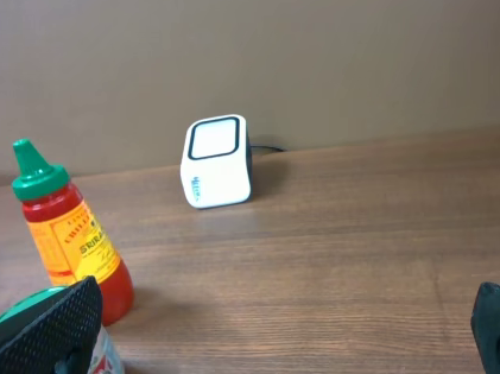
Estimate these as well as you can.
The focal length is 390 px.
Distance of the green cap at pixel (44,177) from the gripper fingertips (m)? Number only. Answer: 0.284
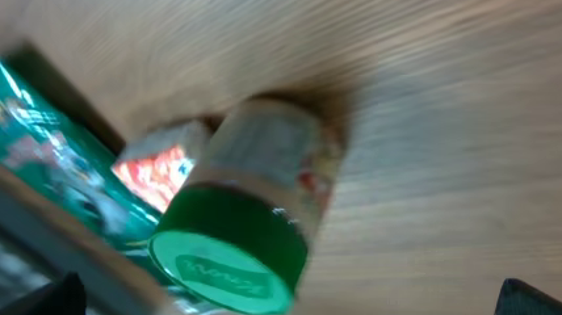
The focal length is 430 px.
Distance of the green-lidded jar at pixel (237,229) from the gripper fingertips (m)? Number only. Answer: 0.067
